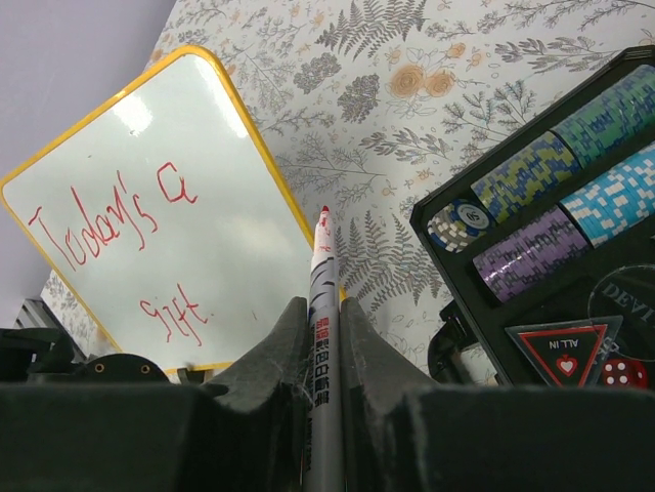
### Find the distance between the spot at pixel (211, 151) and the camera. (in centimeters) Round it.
It's about 34 centimeters away.

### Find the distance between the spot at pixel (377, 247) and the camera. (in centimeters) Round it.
It's about 45 centimeters away.

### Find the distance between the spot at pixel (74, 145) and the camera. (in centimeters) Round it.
It's about 40 centimeters away.

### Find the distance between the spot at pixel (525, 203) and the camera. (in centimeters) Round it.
It's about 32 centimeters away.

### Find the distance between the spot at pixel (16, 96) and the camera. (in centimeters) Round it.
It's about 76 centimeters away.

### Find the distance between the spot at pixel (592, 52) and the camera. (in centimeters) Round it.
It's about 38 centimeters away.

